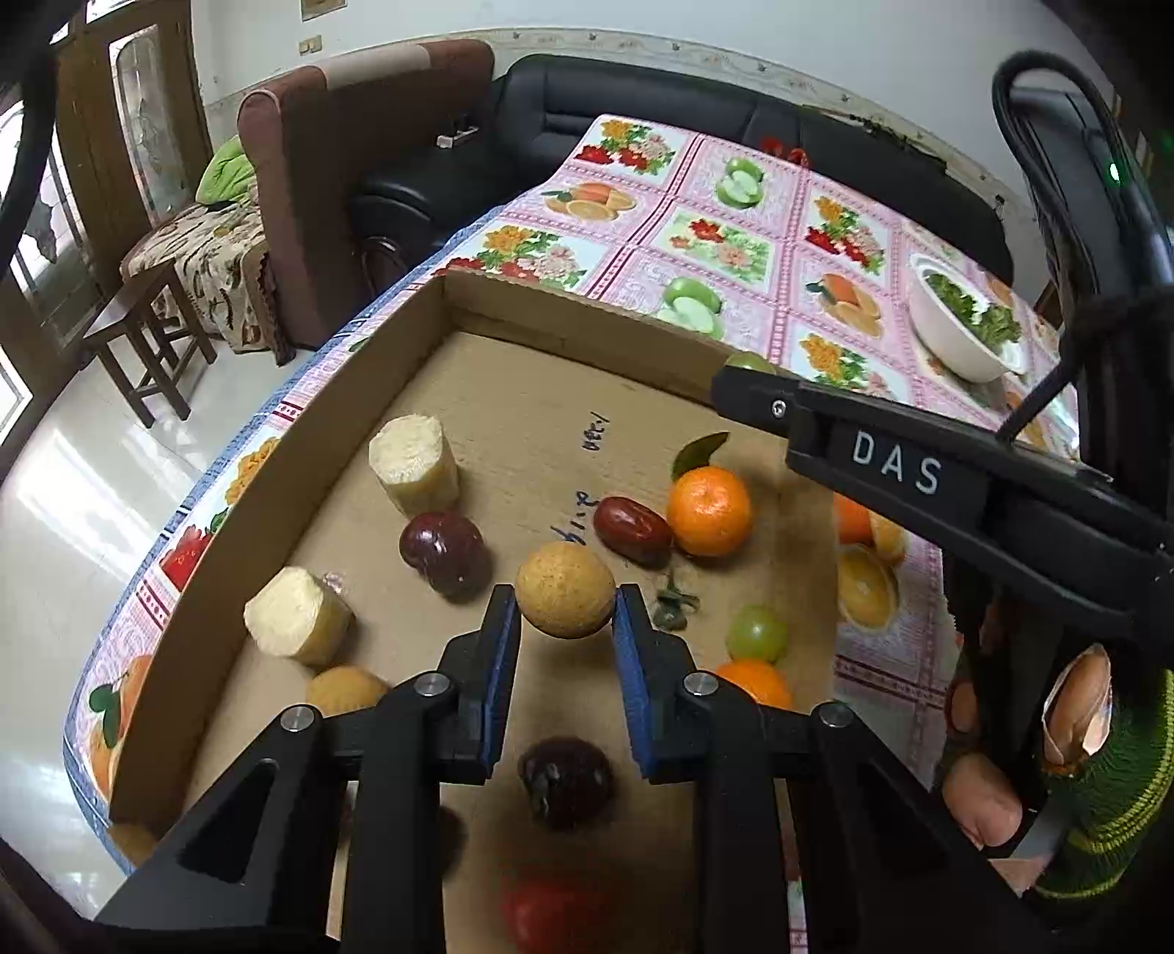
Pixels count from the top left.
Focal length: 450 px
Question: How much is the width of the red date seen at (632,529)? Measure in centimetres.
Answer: 2.1 cm

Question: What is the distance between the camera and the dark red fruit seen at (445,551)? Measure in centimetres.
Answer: 14.4 cm

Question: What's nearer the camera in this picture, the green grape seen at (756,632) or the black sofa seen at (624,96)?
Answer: The green grape

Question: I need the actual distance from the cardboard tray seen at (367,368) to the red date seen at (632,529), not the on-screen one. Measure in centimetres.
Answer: 13.4 cm

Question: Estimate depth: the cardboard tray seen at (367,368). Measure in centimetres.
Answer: 18.6 cm

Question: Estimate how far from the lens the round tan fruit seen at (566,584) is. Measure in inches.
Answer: 4.3 in

